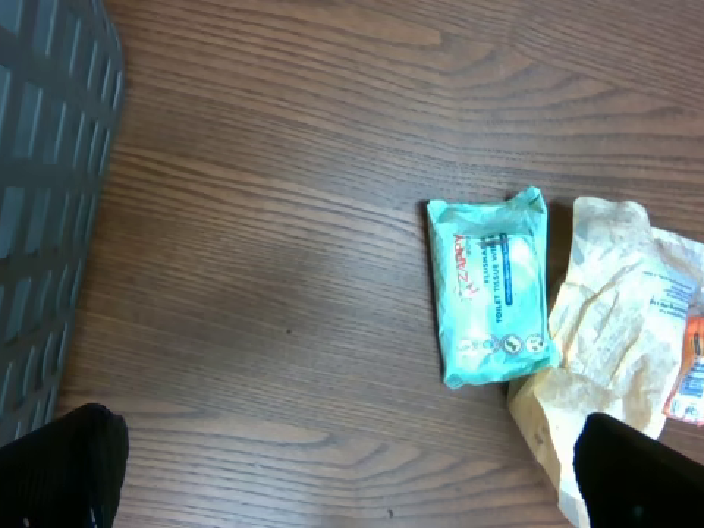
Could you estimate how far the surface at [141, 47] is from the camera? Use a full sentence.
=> The depth of the surface at [141, 47] is 29.6 centimetres.
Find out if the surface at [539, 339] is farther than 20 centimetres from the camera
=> yes
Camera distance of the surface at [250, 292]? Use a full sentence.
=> The distance from the camera to the surface at [250, 292] is 31.7 centimetres.
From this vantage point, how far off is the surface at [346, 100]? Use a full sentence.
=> Along the camera's viewing axis, the surface at [346, 100] is 31.4 centimetres out.
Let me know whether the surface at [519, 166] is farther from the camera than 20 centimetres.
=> yes
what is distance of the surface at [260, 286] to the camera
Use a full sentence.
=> In camera coordinates, the surface at [260, 286] has a depth of 31.8 centimetres.
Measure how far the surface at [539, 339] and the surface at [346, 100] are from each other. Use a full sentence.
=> The 3D distance between the surface at [539, 339] and the surface at [346, 100] comes to 20.2 centimetres.
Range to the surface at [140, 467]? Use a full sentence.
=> The estimated depth of the surface at [140, 467] from the camera is 31.9 centimetres.
